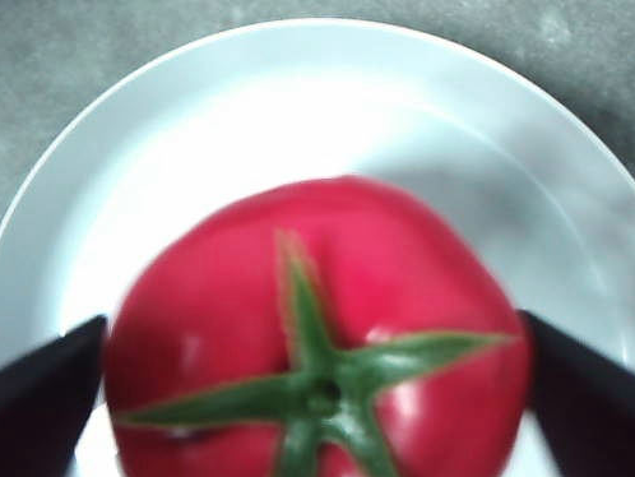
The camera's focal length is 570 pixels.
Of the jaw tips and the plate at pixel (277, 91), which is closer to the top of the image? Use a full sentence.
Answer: The plate at pixel (277, 91) is nearer the top of the image than the jaw tips.
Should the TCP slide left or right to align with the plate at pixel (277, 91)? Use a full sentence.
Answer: For alignment with the plate at pixel (277, 91), the direction of travel is left.
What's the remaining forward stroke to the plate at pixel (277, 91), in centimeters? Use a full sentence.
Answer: The gripper's remaining advance to be level with the plate at pixel (277, 91) is 6 cm.
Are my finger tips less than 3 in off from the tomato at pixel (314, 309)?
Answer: Yes
